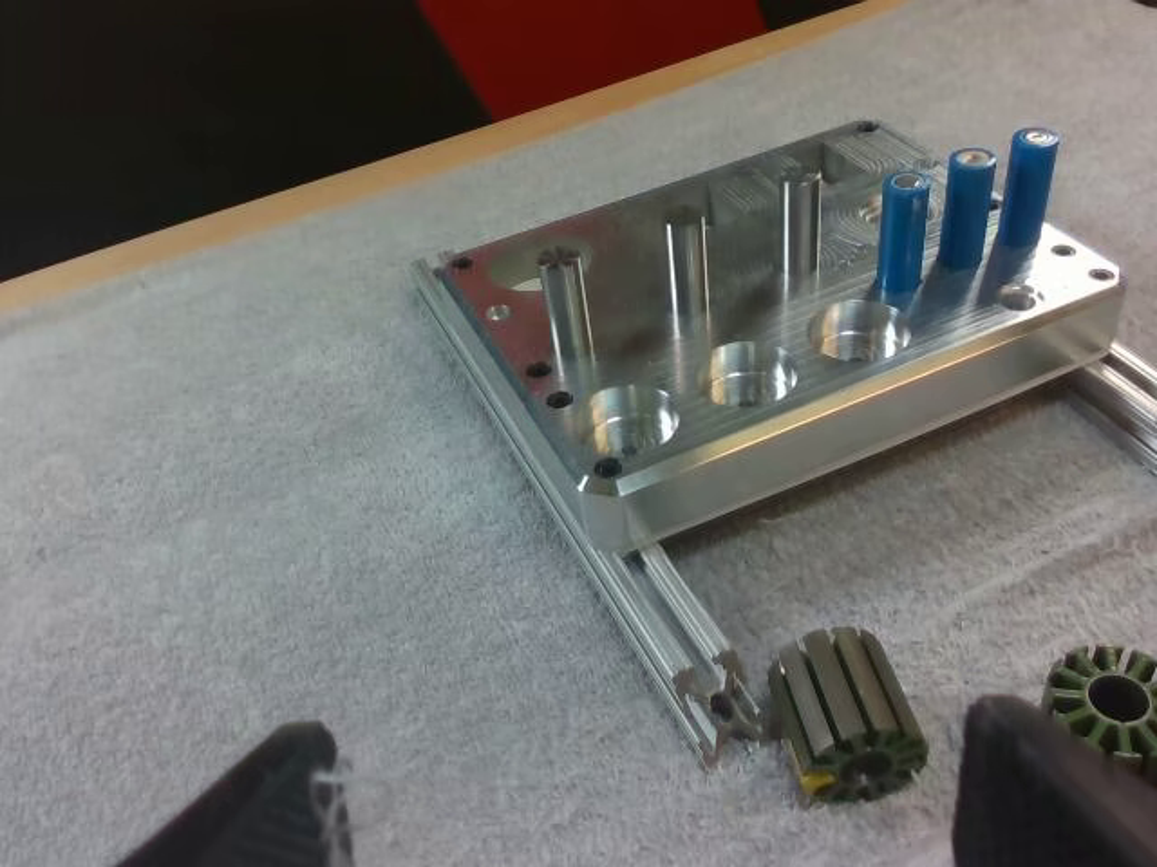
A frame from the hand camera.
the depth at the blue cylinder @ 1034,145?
0.438 m.
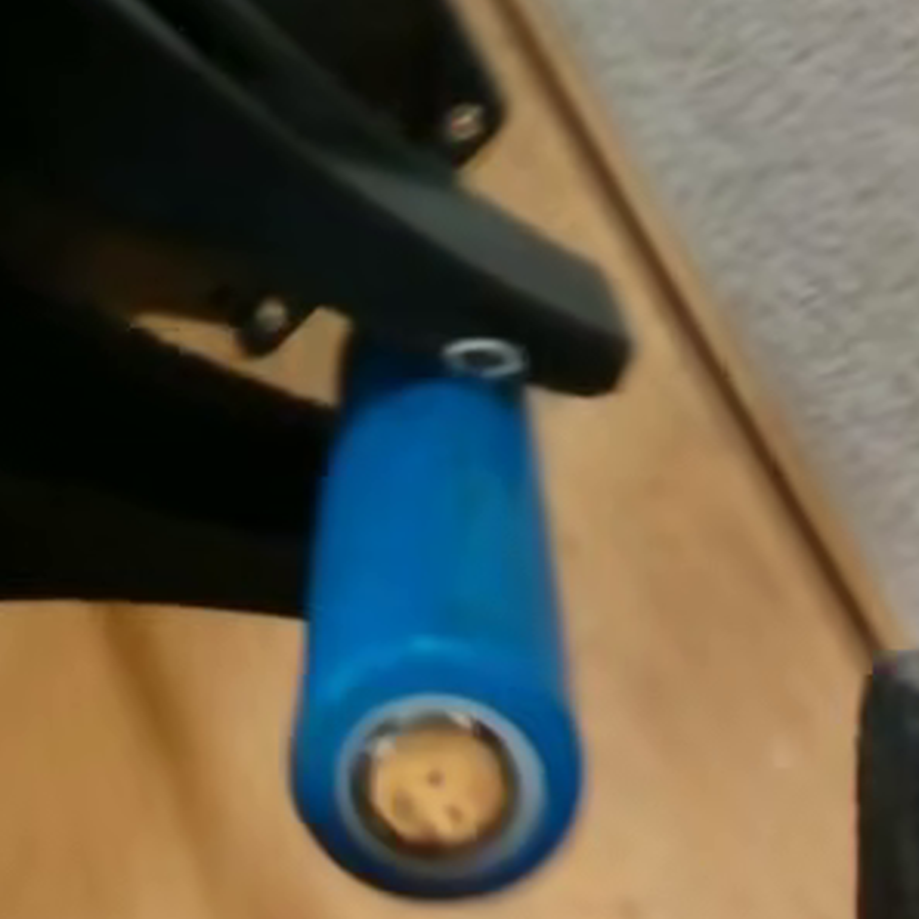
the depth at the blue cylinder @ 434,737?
0.115 m.
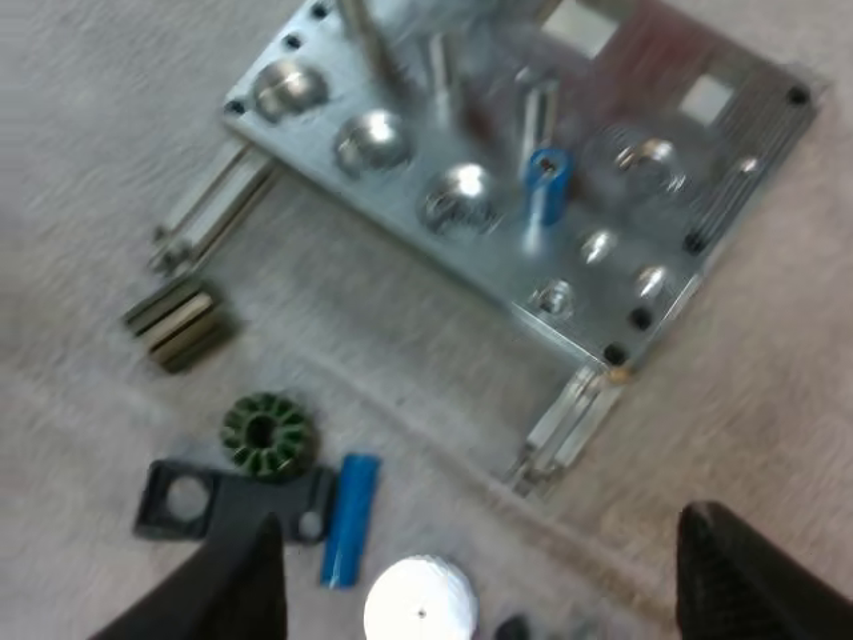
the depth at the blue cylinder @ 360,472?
0.403 m.
